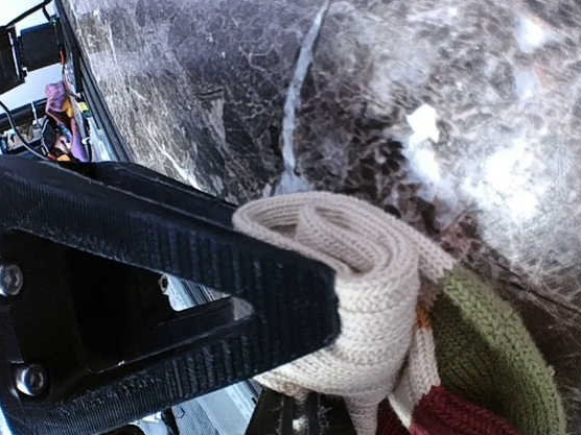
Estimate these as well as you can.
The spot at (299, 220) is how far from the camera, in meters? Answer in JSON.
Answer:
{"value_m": 0.073}
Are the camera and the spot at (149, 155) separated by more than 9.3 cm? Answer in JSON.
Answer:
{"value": true}
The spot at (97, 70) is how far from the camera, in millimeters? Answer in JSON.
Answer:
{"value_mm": 269}
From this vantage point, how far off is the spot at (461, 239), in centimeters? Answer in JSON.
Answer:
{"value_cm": 6.1}
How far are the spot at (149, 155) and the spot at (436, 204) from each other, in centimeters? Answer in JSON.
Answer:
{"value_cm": 18.9}
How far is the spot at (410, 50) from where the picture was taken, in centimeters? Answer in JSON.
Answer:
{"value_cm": 5.4}
